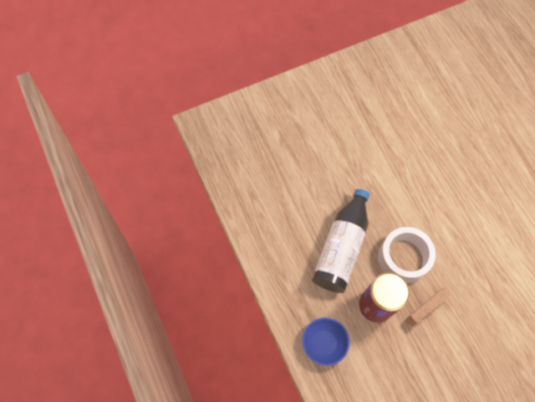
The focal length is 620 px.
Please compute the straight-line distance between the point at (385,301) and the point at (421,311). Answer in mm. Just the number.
114
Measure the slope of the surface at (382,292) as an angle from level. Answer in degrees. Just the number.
0
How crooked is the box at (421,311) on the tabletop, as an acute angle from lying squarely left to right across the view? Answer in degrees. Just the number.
39
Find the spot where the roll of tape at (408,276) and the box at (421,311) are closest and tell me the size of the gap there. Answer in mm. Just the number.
39
